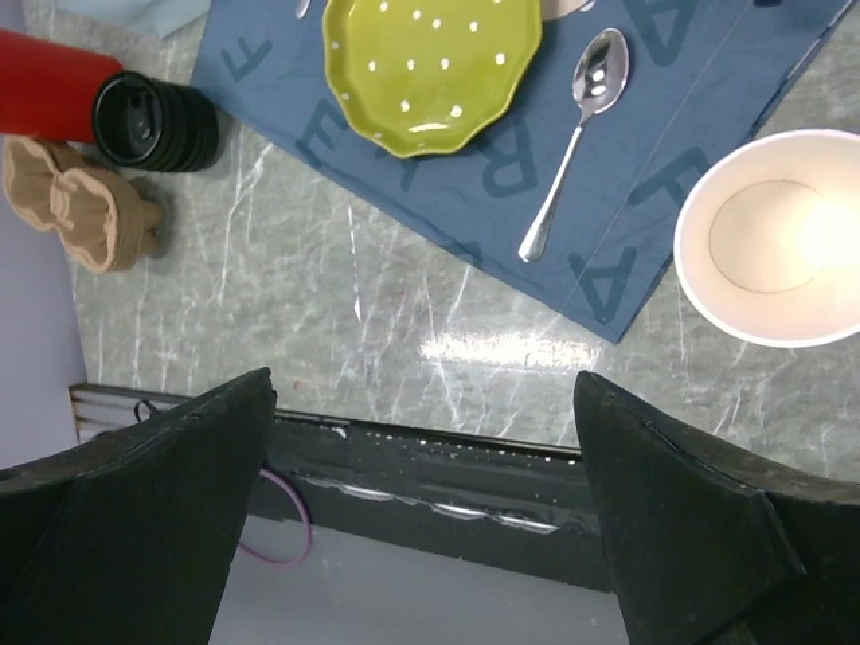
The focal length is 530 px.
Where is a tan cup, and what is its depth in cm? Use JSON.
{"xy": [769, 222], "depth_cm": 28.3}
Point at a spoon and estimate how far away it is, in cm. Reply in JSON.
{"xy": [601, 73], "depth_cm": 36.4}
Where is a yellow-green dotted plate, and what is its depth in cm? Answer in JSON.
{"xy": [422, 73], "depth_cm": 43.3}
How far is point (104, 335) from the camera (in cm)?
73.0
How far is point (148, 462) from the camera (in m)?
0.089
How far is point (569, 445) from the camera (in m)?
0.438
